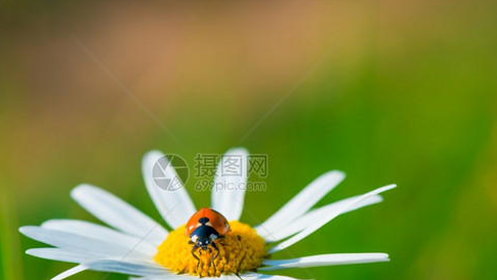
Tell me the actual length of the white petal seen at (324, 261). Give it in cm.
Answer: 1.5 centimetres
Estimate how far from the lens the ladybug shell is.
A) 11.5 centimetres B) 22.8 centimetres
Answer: A) 11.5 centimetres
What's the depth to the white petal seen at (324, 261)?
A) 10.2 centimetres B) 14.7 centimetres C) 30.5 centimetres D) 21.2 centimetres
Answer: A) 10.2 centimetres
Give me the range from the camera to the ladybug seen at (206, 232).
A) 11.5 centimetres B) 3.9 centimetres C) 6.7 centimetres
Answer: A) 11.5 centimetres
